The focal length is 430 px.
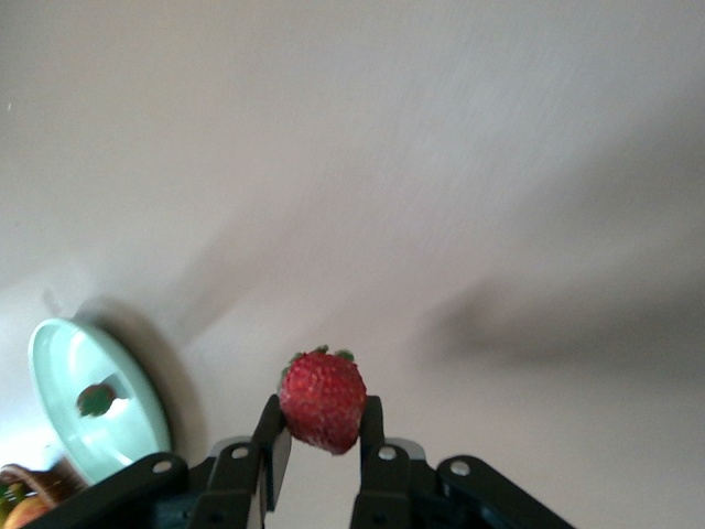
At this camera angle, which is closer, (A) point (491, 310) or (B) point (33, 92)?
(A) point (491, 310)

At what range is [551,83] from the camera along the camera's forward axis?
170 mm

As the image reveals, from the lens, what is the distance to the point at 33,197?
39.9 centimetres

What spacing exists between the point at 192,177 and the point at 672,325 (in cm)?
27.8

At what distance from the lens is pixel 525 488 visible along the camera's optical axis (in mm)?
226

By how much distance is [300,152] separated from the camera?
9.38 inches

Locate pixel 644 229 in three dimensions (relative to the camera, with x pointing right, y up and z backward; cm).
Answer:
(11.5, 1.4, -16.8)

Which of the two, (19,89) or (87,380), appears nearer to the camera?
(19,89)

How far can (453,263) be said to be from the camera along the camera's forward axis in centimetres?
21.2

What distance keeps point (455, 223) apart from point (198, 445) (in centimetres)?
31.6

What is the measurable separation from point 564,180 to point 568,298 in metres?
0.052

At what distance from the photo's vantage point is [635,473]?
0.196 metres

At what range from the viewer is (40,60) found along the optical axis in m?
0.335

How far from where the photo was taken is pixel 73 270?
40.1cm

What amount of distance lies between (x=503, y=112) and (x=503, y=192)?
3.4cm

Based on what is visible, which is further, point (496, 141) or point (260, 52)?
point (260, 52)

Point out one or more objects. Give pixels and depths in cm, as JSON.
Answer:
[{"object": "strawberry", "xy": [322, 401], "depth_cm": 13.5}]

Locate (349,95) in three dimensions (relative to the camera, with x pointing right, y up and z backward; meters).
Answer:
(-0.003, 0.086, -0.214)
